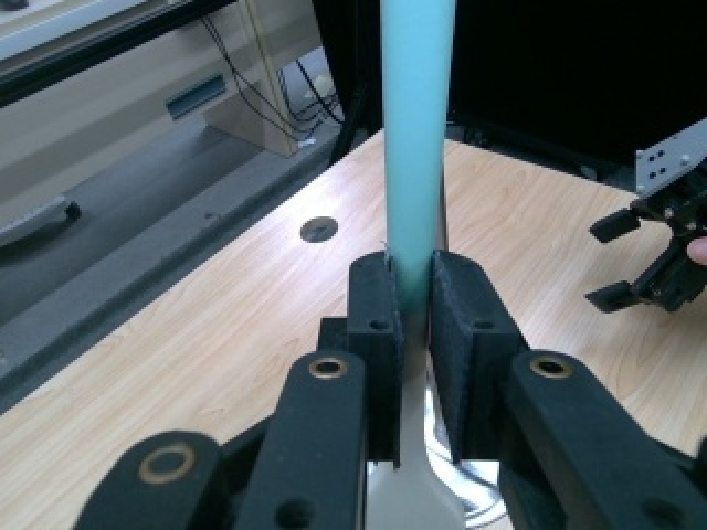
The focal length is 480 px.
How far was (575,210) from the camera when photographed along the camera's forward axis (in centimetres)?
55.7

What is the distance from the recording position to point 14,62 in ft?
3.78

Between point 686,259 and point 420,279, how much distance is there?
0.34 m

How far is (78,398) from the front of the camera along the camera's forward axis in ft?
1.61

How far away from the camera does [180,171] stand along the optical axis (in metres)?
2.02

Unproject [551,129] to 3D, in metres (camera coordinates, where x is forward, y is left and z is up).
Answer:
(1.149, -0.480, 0.330)

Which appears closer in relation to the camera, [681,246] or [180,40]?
[681,246]

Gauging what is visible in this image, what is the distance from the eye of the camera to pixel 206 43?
1513 mm

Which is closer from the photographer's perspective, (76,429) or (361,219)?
(76,429)

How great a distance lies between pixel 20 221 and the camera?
5.676ft

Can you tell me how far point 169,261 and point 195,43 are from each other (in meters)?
0.70

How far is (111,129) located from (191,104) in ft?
0.89

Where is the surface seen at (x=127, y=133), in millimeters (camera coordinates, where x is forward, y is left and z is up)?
(1453, 686, 399)

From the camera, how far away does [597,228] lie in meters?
0.46

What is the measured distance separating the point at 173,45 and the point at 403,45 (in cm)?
160.1

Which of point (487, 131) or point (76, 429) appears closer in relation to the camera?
point (76, 429)

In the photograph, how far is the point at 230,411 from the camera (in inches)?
17.66

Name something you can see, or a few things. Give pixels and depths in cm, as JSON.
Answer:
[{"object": "handle", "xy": [414, 133], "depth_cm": 8.2}]
